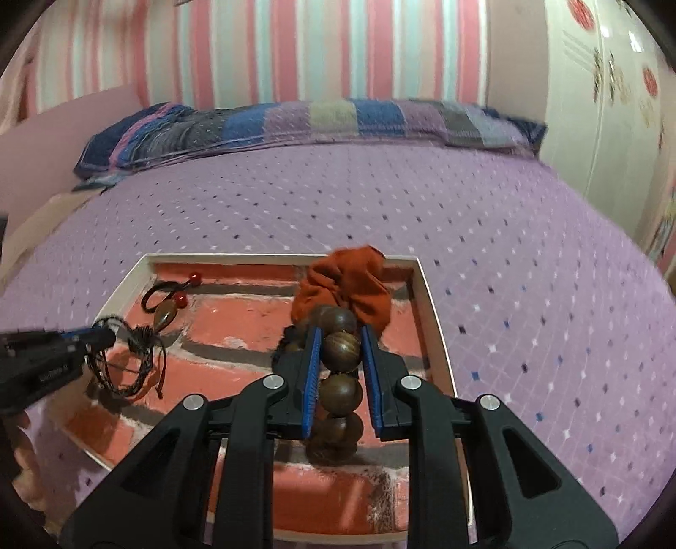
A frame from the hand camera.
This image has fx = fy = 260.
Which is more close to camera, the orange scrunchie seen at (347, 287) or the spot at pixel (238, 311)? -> orange scrunchie seen at (347, 287)
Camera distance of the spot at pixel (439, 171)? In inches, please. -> 22.6
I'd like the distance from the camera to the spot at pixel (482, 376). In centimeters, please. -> 18.0
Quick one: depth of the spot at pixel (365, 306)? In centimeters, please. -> 20.1
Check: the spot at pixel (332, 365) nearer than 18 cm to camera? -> yep
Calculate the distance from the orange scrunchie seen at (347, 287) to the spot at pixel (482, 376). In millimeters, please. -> 138
